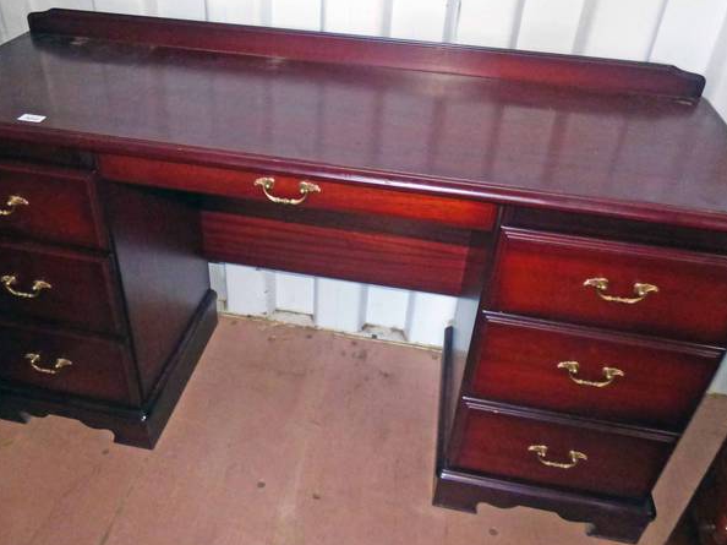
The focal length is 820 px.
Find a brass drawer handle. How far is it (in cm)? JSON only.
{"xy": [283, 200], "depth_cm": 124.0}
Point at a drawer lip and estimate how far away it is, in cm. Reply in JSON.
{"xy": [315, 201], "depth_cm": 123.7}
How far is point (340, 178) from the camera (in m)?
1.179
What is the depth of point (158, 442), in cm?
169.3
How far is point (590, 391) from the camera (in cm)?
132.7
